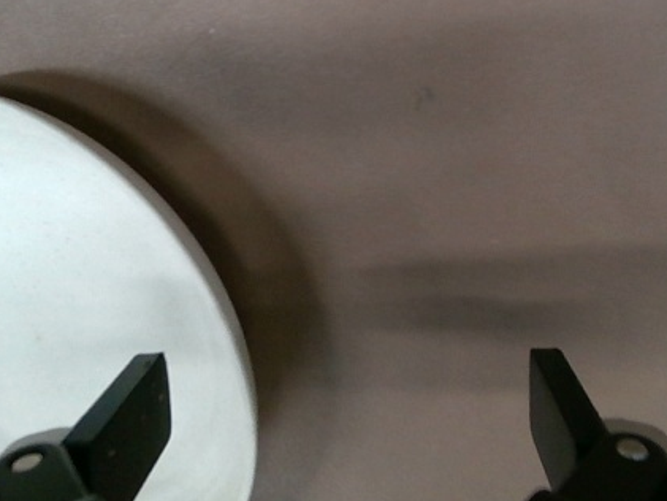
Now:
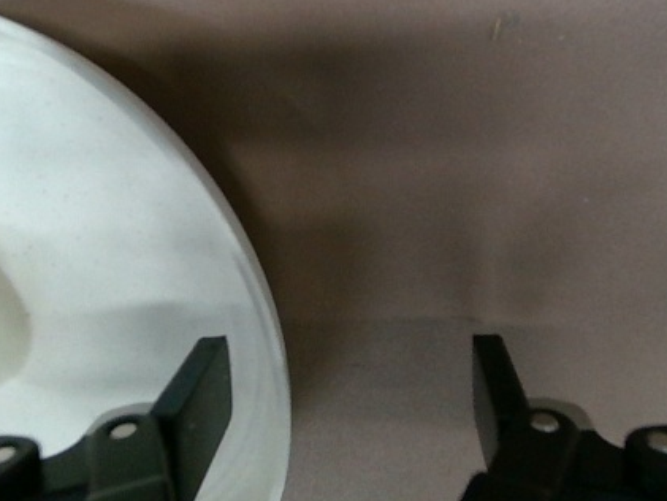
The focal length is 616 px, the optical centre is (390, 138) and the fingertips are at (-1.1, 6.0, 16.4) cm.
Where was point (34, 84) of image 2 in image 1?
[33, 144]
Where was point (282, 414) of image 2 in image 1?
[251, 420]
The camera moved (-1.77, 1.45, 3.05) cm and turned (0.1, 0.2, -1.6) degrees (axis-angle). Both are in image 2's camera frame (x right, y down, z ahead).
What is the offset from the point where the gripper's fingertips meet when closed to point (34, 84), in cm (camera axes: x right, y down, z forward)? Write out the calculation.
Same point in image 1: (33, 144)
Lens distortion: small
Corrected for the turn = (33, 144) rotated by (-0.1, -0.2, 1.6) degrees = (30, 135)
Parallax in y = 135 - 84 = 51 px
Pixels from centre = 135 - 138 = -3 px
Depth = (focal length * move down - pixels from centre * move ahead) / parallax = (616 * 1.45 - (-3) * 3.05) / 51 = (893.2 - (-9.15)) / 51 = 902.35 / 51 = 17.7 cm
Right of the camera ~ -10.4 cm
Down from the camera ~ -1.6 cm
Offset = (right, down, depth) - fingertips = (-10.4, -1.6, 17.7) - (-1.1, 6.0, 16.4) = (-9.3, -7.6, 1.3) cm
Between the fingers? no
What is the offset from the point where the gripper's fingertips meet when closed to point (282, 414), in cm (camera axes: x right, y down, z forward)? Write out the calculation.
Same point in image 1: (251, 420)
Lens distortion: small
Corrected for the turn = (251, 420) rotated by (-0.1, -0.2, 1.6) degrees = (241, 418)
Parallax in x = 241 - 282 = -41 px
Pixels from centre = 241 - 390 = -149 px
Depth = (focal length * move right - pixels from centre * move ahead) / parallax = (616 * (-1.77) - (-149) * 3.05) / (-41) = (-1090.32 - (-454.45)) / (-41) = -635.87 / (-41) = 15.5 cm
Right of the camera = (x - centre x) * depth / focal length = (282 - 390) * 15.5 / 616 = -2.7 cm
Down from the camera = (y - centre y) * depth / focal length = (414 - 138) * 15.5 / 616 = 6.9 cm
Offset = (right, down, depth) - fingertips = (-2.7, 6.9, 15.5) - (-1.1, 6.0, 16.4) = (-1.6, 0.9, -0.9) cm
Between the fingers? yes
